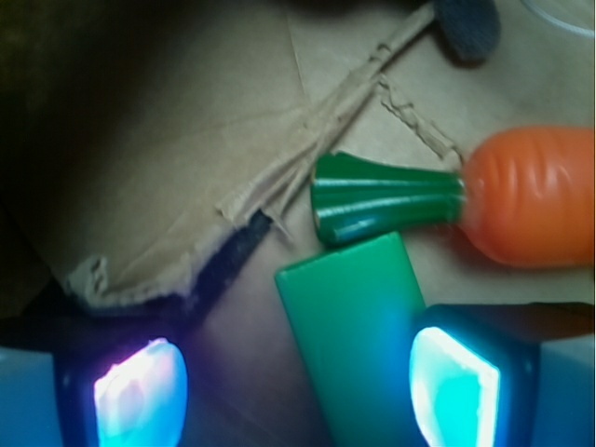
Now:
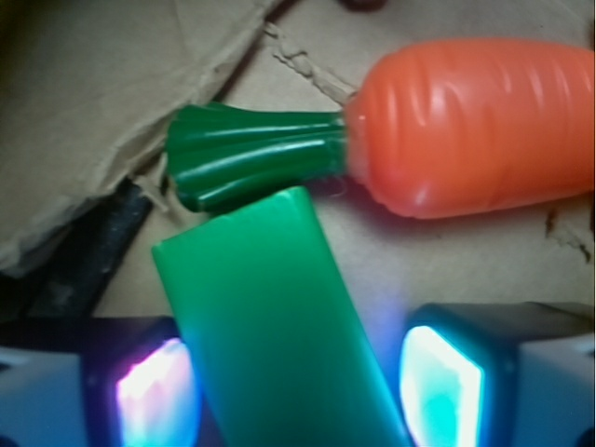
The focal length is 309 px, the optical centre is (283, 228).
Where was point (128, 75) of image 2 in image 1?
[248, 109]
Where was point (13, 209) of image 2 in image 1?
[135, 220]
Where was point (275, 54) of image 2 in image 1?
[383, 102]
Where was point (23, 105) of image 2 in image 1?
[144, 125]
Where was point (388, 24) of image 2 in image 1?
[486, 82]
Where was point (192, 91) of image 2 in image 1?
[316, 136]
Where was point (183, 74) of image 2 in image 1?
[301, 113]
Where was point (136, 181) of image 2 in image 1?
[266, 211]
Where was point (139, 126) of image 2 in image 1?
[273, 164]
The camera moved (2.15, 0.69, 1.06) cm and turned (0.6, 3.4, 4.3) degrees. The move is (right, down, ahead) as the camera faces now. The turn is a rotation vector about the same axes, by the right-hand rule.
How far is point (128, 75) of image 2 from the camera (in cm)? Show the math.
Same point in image 1: (248, 109)
Lens distortion: too large to triangulate
Depth by eye ≈ 7.4 cm
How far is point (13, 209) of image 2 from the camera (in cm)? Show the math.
Same point in image 1: (135, 220)
Lens distortion: too large to triangulate
Depth by eye ≈ 7.2 cm
